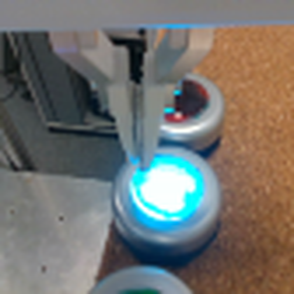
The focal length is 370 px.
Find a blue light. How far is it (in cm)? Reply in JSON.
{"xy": [173, 190], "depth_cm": 21.3}
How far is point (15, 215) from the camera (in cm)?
74.2
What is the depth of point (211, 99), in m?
0.263
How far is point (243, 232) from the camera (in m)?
0.242
